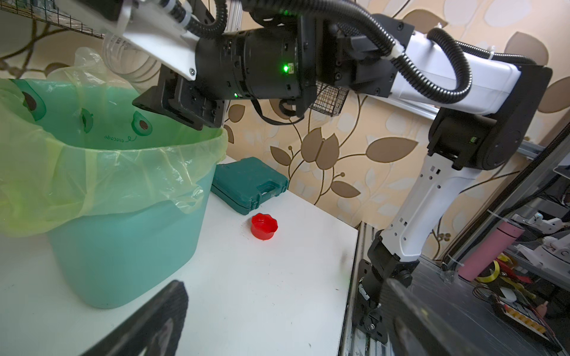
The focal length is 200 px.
Relative to the camera, the mint-green bin sits at a depth of 9.7 inches.
The true width of the red screw lid is 2.8 inches.
From the viewpoint of this photo, the green avocado-print bag is 7.1 inches away.
